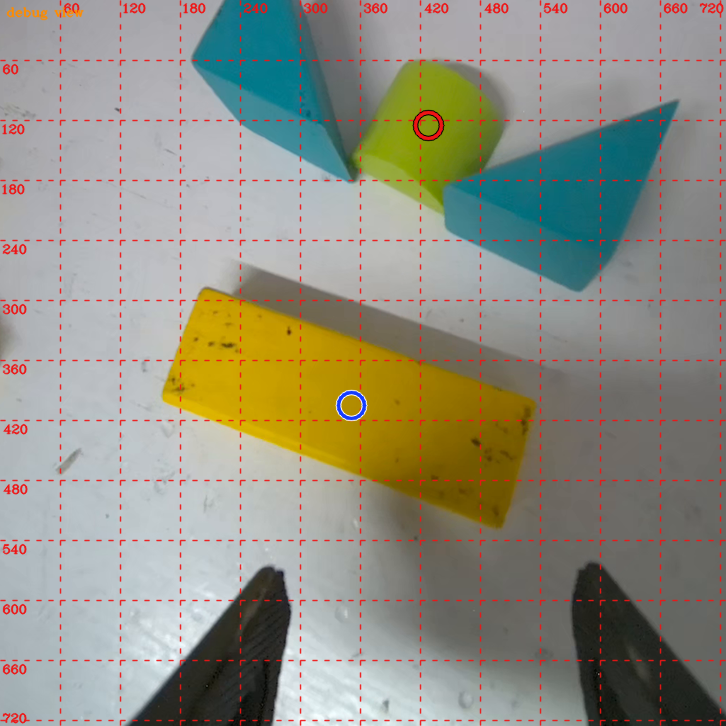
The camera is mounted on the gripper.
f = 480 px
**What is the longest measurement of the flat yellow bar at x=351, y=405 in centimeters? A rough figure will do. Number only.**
9

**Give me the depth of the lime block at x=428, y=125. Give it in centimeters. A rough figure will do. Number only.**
13

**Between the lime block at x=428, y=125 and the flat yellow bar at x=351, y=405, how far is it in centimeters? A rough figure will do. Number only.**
7

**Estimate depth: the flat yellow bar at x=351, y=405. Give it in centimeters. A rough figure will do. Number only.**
12

